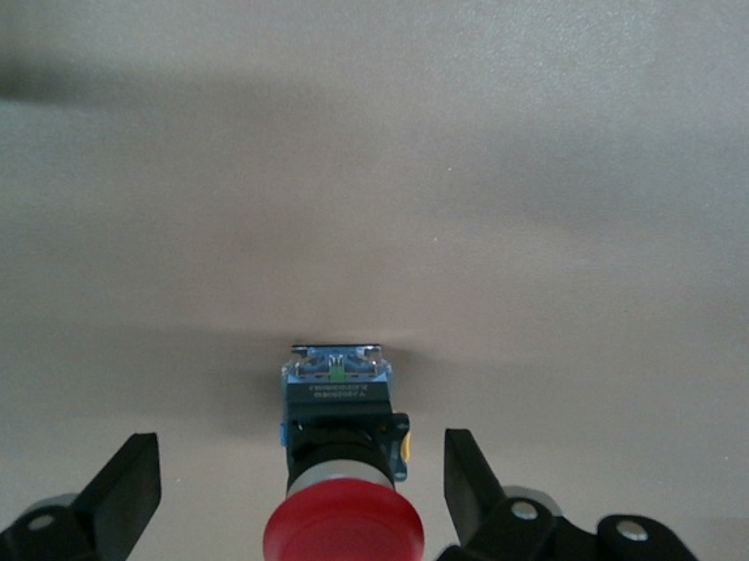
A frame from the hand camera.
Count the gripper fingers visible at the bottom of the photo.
There are two gripper fingers.
How far must the fingertips go to be at the red button at (x=343, y=529)?
4.5 centimetres.
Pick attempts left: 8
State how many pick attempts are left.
8 attempts
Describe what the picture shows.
A push-button switch with a red mushroom-shaped cap lies on a plain greyish surface between two black gripper fingers.
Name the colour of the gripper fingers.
Black
